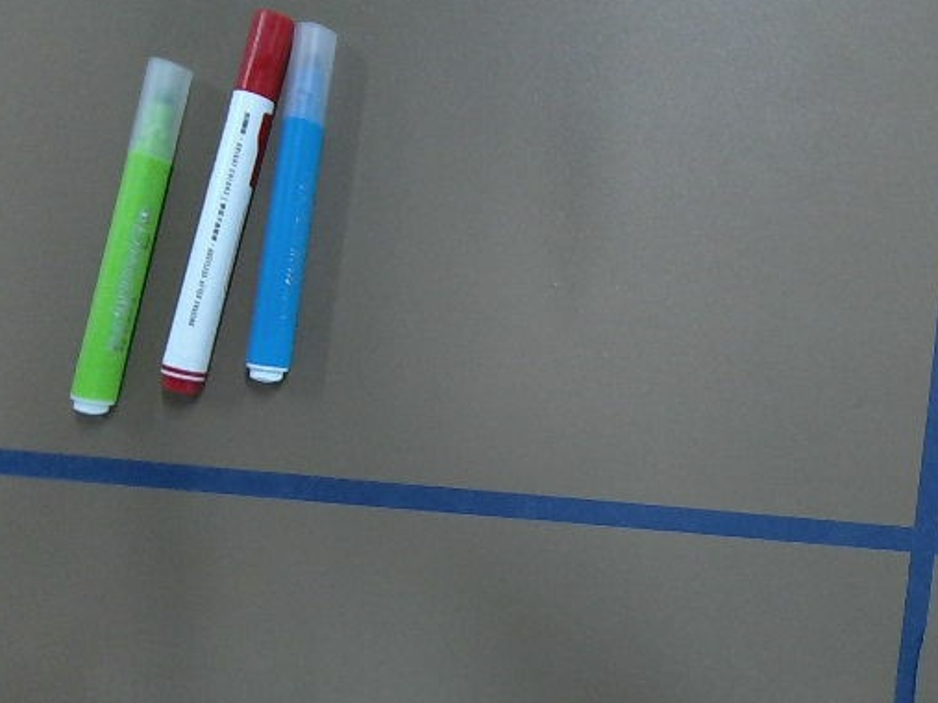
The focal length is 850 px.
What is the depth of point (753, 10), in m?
0.338
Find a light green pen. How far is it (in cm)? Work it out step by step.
Location: (167, 80)
Edges: (89, 413), (172, 64)
Size in pixels = sqrt((172 - 89)**2 + (413 - 64)**2) = 359 px
True size ~ 13.5 cm
Distance from the camera = focal length * true size / size in pixels = 850 * 13.5 / 359 = 32.0 cm
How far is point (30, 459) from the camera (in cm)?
32.5
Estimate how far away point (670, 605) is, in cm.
34.1
